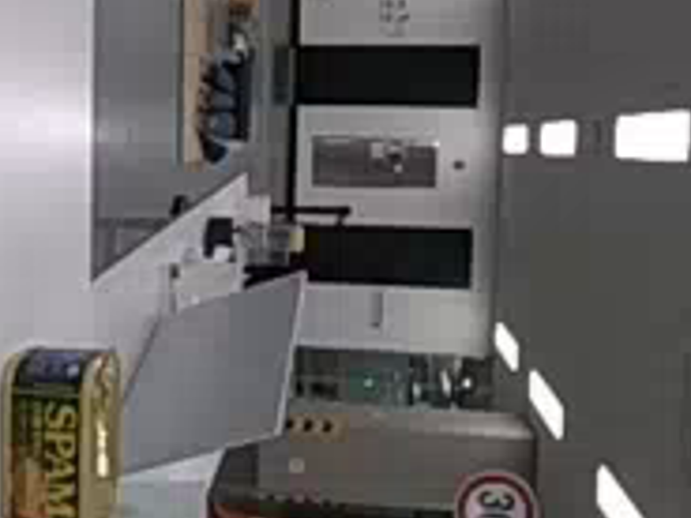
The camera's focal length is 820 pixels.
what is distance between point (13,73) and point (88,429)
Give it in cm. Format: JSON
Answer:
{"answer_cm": 20}
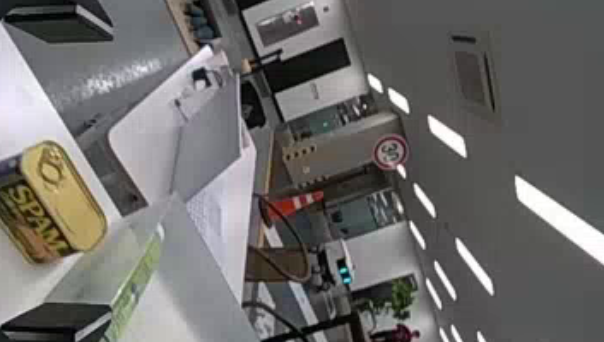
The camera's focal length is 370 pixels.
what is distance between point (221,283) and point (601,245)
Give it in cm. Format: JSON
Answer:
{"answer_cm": 347}
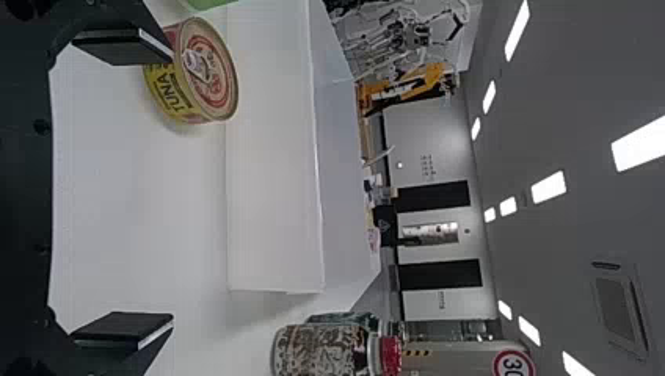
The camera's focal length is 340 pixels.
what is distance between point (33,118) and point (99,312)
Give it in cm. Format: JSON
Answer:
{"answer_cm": 15}
